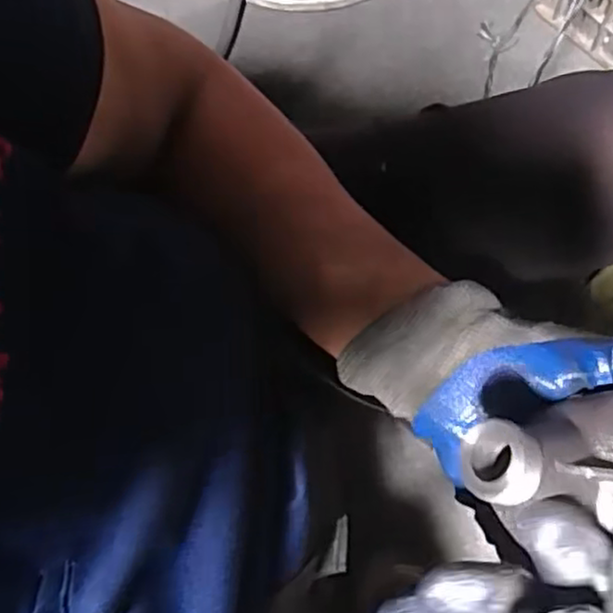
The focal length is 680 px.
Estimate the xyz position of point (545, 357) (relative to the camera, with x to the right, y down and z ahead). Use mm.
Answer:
(104, 21, 279)

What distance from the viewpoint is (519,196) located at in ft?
1.175

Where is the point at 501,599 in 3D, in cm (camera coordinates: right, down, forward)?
(6.7, 9.5, 22.7)

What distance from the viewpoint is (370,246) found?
0.302m

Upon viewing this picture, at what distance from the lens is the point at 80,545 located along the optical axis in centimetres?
20.5

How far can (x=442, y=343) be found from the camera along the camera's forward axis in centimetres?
29.1

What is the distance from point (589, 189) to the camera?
345mm

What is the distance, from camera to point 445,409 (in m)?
0.291

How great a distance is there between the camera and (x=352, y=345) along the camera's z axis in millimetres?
307

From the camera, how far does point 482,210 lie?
0.369 metres

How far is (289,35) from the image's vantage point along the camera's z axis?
0.875 metres

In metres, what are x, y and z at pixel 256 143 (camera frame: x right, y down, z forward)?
(-0.020, -0.076, 0.311)
